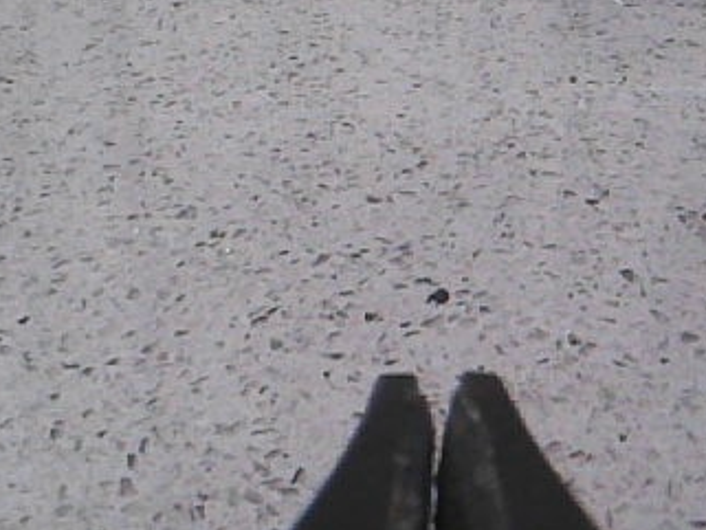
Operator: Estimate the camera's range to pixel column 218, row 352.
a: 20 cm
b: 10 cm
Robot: a
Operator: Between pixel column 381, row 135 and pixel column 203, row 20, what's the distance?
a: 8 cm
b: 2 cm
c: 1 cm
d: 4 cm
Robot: a
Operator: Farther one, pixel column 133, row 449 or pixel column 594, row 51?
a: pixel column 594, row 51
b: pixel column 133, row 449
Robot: a
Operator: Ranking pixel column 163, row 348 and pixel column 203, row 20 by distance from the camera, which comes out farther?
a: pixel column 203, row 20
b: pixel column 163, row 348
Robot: a
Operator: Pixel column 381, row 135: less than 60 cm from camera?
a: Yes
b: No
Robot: a
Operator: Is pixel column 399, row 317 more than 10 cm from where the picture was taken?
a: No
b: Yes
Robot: b
